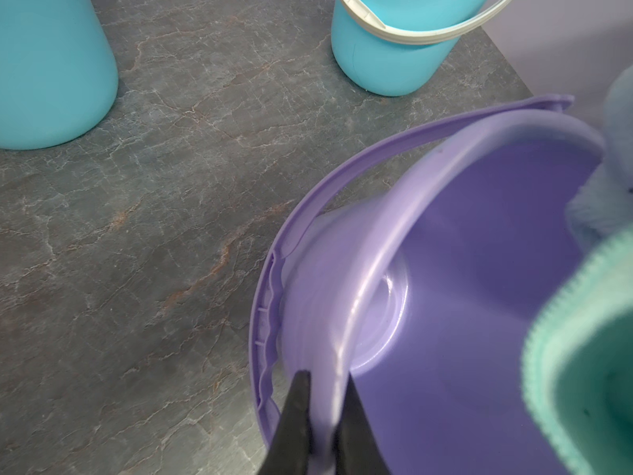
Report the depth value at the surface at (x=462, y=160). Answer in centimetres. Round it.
I'd estimate 8 cm.
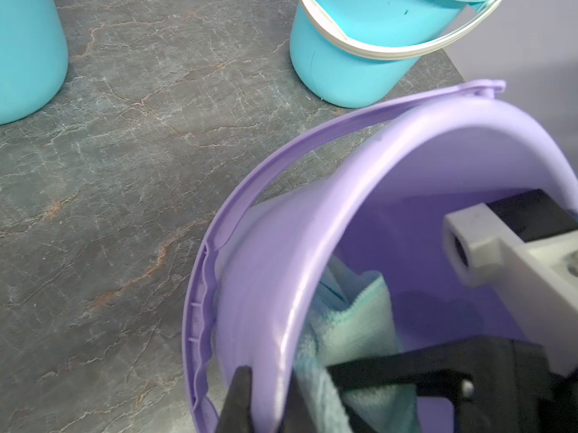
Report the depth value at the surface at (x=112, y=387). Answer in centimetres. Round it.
I'd estimate 22 cm.
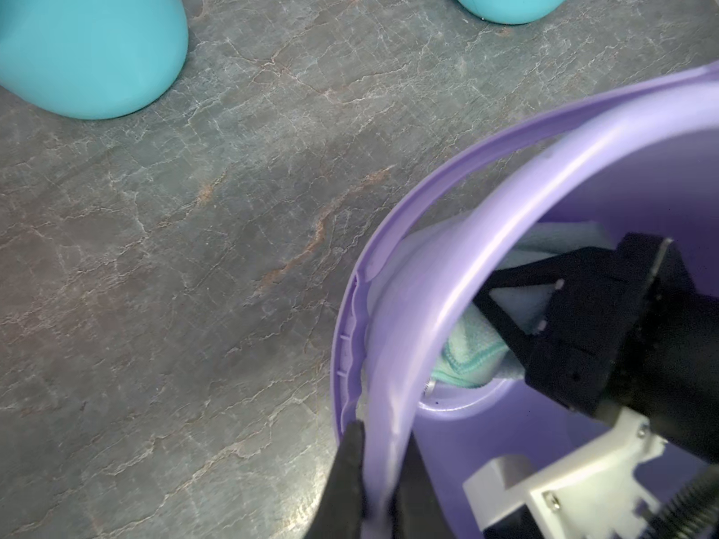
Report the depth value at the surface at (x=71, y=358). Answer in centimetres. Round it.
I'd estimate 26 cm.
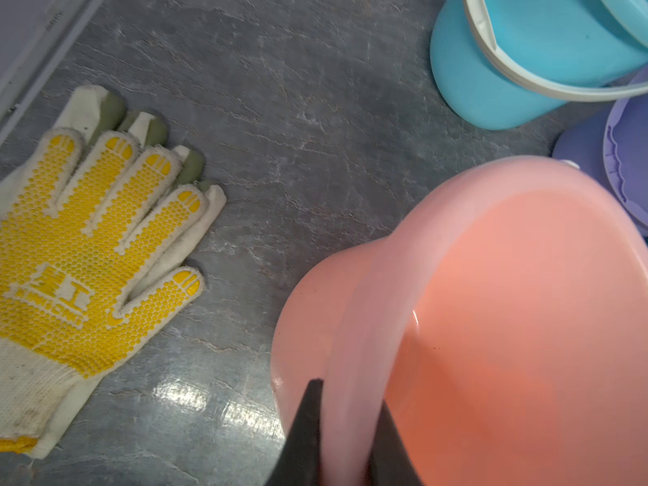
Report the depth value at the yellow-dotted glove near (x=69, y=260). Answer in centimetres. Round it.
I'd estimate 23 cm.
